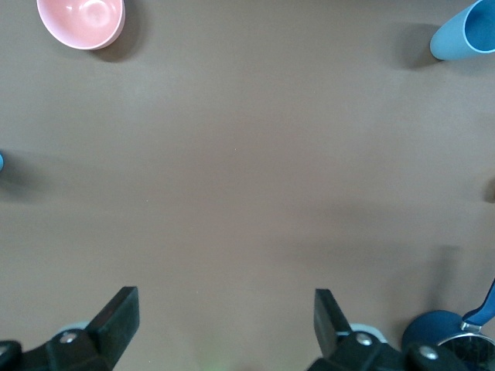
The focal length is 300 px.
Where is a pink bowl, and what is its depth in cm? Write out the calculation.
Location: (87, 25)
Edges: (45, 25), (123, 25)
Size in the image = 123 - 45 = 78 px
Actual size ≈ 12.6 cm
Distance from the camera = focal length * actual size / size in the image = 300 * 12.6 / 78 = 48.5 cm
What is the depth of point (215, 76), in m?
0.548
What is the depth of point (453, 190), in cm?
59.1
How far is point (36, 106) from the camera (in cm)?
55.9
